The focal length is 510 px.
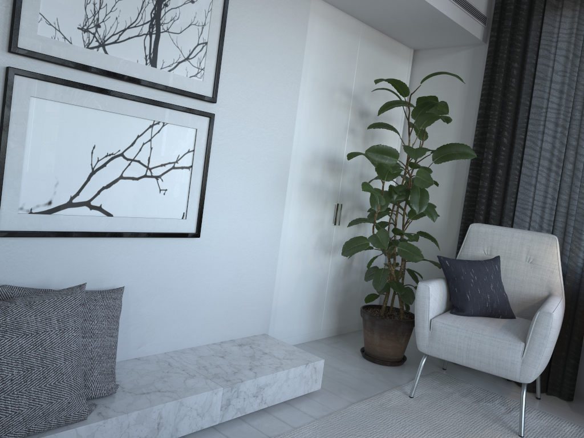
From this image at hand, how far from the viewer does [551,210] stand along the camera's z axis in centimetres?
261

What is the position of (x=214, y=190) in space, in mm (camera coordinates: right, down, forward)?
(-335, -37, 2173)

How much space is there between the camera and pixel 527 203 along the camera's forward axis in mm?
2738

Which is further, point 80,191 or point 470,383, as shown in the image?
point 470,383

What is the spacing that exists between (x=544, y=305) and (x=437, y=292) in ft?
1.48

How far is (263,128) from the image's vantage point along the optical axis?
2.34 m

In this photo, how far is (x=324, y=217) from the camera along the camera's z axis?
9.53 feet

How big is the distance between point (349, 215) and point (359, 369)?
0.91 m

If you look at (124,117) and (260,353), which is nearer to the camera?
(124,117)

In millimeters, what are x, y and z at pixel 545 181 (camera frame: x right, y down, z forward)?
(1329, -93, 2649)

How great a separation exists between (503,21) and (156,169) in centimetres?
218

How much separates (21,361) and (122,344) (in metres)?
0.60

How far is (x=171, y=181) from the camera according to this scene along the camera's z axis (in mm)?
1992

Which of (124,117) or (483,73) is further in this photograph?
(483,73)

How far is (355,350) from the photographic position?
2907 millimetres

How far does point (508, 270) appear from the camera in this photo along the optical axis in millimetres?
2593

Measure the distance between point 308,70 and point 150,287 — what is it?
54.4 inches

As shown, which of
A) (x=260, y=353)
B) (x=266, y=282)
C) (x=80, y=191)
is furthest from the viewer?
(x=266, y=282)

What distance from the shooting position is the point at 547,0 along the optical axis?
2.70 meters

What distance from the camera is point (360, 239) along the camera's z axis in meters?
2.67

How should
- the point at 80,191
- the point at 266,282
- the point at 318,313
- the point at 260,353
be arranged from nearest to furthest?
the point at 80,191 < the point at 260,353 < the point at 266,282 < the point at 318,313

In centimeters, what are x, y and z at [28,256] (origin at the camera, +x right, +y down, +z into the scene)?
(-86, 19, 165)

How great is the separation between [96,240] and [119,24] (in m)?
0.77
